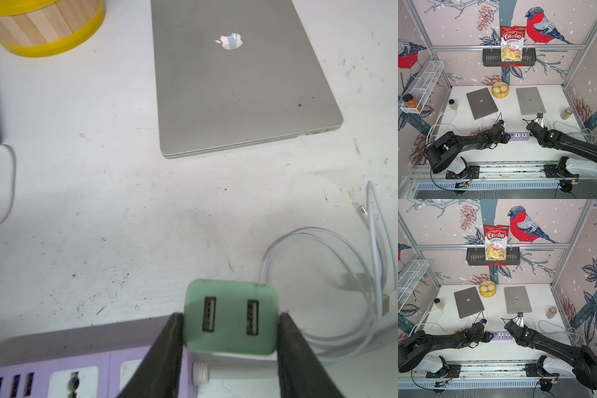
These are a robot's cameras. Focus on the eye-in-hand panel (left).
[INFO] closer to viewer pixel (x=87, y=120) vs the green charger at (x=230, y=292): green charger at (x=230, y=292)
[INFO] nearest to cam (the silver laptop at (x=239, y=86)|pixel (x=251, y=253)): pixel (x=251, y=253)
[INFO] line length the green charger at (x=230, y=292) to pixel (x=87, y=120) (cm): 29
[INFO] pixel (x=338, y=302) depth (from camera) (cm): 19
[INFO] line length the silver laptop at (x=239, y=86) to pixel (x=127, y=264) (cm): 23
